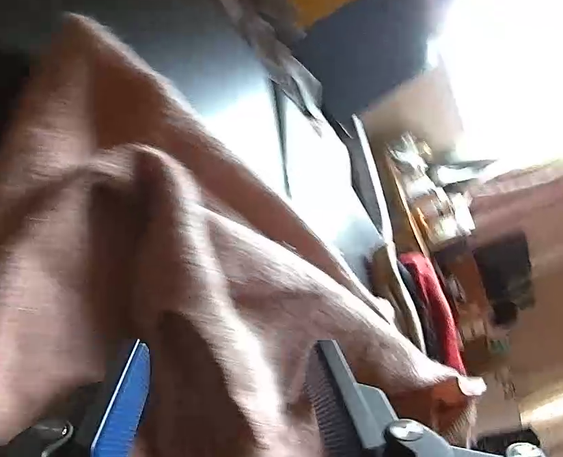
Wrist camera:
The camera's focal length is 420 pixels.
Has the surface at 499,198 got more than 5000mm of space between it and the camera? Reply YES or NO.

NO.

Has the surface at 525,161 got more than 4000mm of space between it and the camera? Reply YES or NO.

NO.

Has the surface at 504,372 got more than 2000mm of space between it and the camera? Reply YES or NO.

YES.

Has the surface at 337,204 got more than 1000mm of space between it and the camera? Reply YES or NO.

NO.

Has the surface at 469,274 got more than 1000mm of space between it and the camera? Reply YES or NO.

YES.

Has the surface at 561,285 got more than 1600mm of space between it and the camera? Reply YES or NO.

YES.

